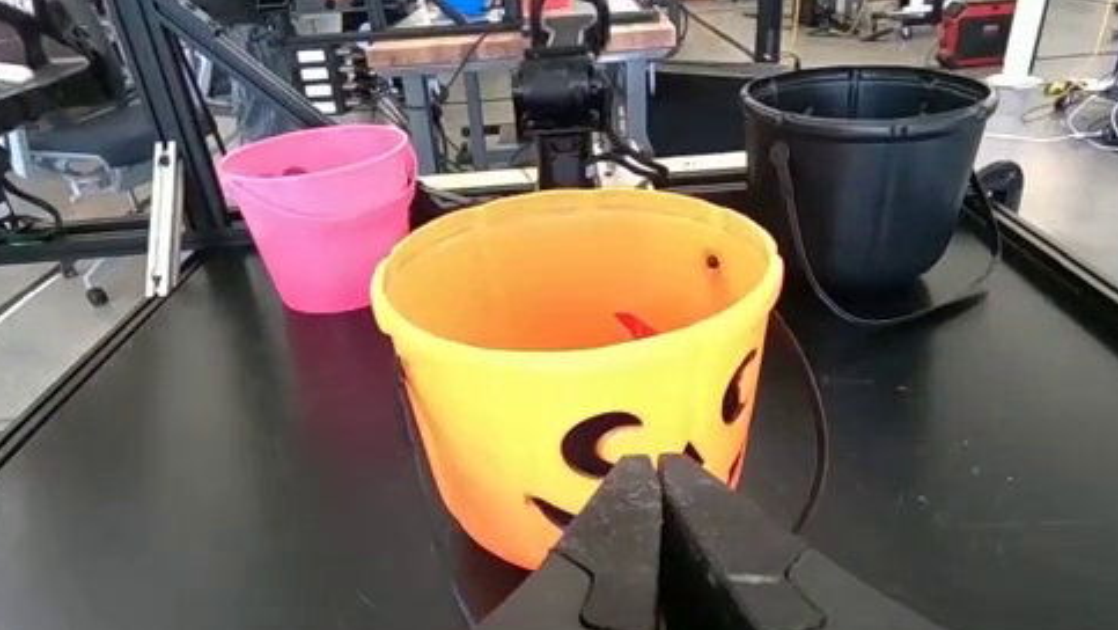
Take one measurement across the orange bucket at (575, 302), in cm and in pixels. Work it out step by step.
Physical size ≈ 15.8 cm
Edges: (415, 418), (778, 287)
Size in the image = √((778 - 415)² + (418 - 287)²) = 386 px
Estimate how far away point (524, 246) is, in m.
0.40
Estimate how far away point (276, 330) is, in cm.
58.8
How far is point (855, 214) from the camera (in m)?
0.51
